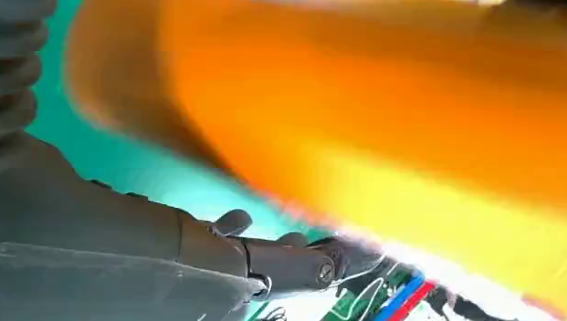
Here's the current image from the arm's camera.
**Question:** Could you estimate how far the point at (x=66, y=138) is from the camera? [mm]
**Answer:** 302 mm.

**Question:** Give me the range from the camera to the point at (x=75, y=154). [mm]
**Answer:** 317 mm.

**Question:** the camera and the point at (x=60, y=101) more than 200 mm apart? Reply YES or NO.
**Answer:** YES.

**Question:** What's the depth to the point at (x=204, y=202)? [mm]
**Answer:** 475 mm.

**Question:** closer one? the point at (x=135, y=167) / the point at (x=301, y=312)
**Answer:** The point at (x=135, y=167).

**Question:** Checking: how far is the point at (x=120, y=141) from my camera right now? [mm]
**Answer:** 337 mm.

